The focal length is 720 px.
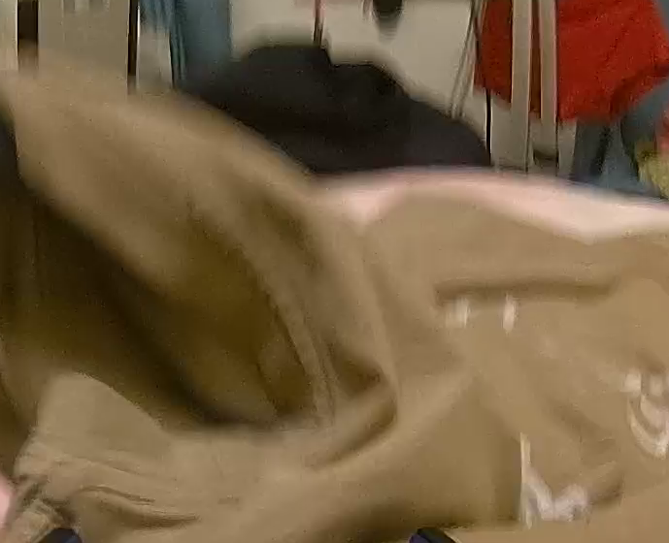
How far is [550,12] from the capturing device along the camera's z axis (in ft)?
3.954

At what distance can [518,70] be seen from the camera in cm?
113.2

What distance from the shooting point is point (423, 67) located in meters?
1.710

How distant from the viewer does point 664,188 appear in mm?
1276

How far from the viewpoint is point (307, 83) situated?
2.036ft

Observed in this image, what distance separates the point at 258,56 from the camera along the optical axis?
0.628 m

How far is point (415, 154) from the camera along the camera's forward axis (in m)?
0.700

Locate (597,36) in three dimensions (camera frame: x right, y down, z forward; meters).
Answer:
(0.474, -0.428, 1.188)

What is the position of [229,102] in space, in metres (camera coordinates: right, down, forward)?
(-0.089, -0.150, 0.618)

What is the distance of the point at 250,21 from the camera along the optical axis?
1852 millimetres

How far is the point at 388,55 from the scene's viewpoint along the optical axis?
1739mm
